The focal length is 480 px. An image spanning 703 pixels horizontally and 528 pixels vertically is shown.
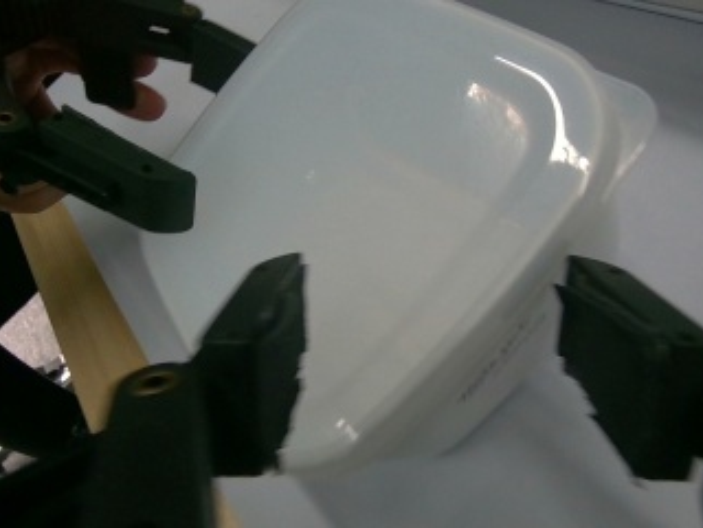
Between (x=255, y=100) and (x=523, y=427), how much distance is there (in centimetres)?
13.9

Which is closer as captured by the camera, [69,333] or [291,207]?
[291,207]

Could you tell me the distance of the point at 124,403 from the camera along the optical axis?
0.064m

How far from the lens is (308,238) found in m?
0.149

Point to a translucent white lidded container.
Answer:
(389,207)

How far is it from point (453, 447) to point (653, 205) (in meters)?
0.102

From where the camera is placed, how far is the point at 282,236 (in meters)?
0.157

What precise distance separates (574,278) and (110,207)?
0.121 metres

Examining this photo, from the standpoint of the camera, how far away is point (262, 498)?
0.170 metres

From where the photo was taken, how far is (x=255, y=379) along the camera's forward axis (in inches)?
2.67

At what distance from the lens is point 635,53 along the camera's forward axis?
6.99 inches

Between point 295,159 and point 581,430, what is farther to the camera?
point 295,159

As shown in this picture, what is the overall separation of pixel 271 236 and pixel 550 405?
0.102 metres

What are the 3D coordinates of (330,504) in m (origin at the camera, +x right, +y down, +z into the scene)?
(-0.007, 0.079, 0.157)

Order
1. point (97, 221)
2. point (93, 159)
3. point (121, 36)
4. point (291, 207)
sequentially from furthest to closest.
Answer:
point (97, 221) → point (121, 36) → point (291, 207) → point (93, 159)

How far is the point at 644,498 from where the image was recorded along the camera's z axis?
0.385ft

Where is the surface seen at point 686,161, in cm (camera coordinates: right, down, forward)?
(11.3, -3.4, 15.0)

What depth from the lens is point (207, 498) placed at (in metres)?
0.051
